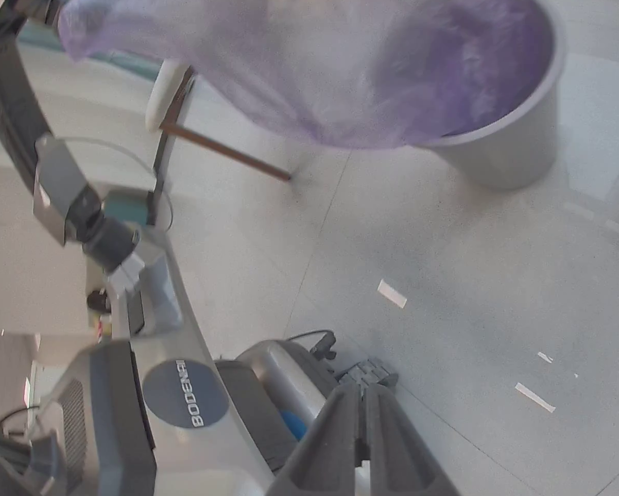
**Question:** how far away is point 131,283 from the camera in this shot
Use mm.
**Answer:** Around 405 millimetres.

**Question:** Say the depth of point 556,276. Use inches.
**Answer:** Around 11.0 inches.

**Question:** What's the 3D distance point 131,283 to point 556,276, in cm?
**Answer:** Around 65.6 centimetres.

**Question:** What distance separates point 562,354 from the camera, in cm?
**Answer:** Around 25.6 centimetres.

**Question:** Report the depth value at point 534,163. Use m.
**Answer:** Around 0.251 metres.

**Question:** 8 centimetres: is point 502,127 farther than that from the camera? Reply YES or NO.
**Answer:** YES.

